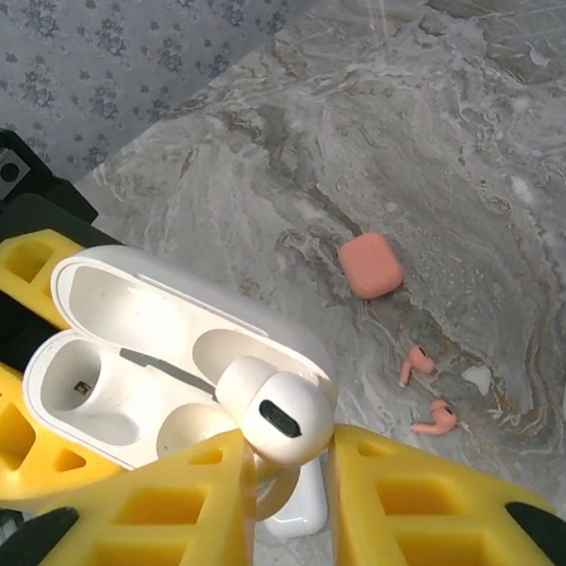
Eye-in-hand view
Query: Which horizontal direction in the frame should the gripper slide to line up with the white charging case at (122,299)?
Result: left
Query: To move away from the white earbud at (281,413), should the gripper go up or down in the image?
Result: down
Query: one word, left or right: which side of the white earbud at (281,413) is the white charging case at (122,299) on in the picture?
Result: left
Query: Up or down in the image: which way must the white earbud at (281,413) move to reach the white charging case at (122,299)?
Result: up
